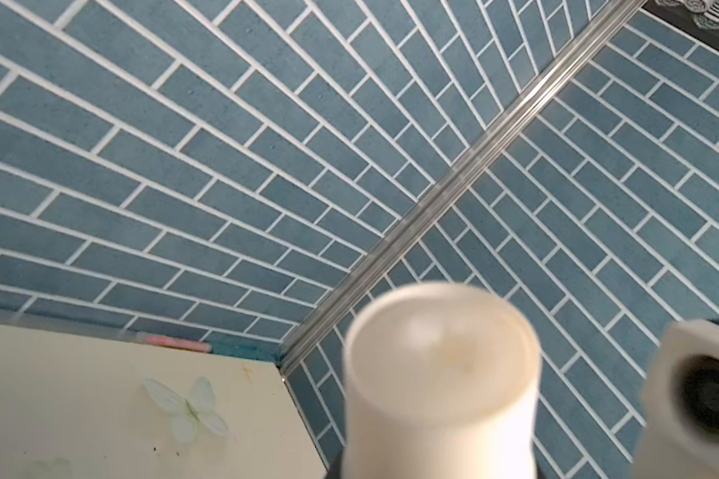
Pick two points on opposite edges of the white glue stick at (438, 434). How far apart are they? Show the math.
True size: about 2.3 cm
Endpoints: (346, 433), (531, 436)
Size in pixels = sqrt((531 - 346)^2 + (436 - 433)^2) = 185 px
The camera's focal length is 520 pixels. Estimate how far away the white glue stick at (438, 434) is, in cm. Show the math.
Distance from the camera = focal length * true size / size in pixels = 520 * 2.3 / 185 = 6.5 cm
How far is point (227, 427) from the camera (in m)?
0.647
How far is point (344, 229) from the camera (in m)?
0.802
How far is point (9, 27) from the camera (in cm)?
39.8
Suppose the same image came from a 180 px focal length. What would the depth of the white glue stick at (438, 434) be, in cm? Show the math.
Distance from the camera = focal length * true size / size in pixels = 180 * 2.3 / 185 = 2.2 cm
